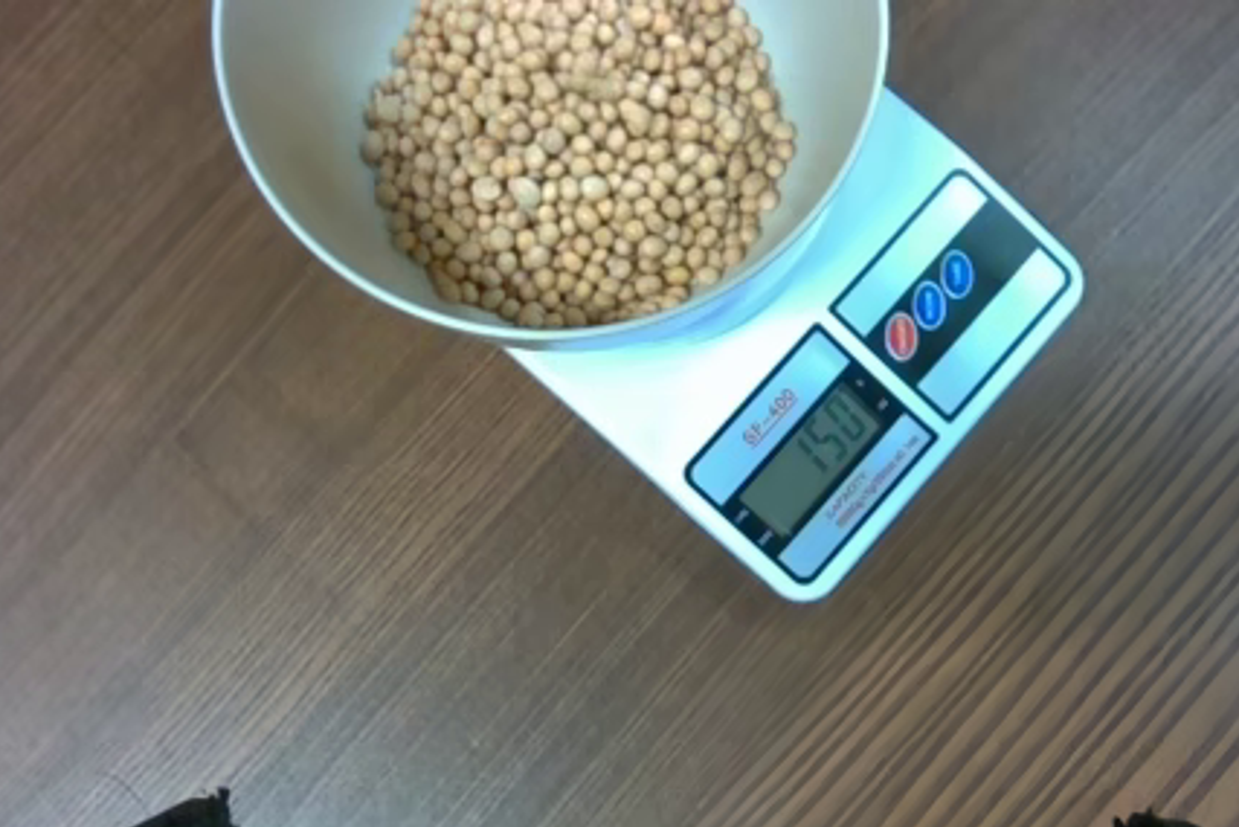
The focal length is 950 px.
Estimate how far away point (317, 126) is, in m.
0.26
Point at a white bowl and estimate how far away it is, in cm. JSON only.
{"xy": [303, 47], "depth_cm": 25.4}
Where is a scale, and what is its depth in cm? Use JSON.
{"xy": [793, 410], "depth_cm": 30.4}
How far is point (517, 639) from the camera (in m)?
0.32
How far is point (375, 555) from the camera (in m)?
0.32
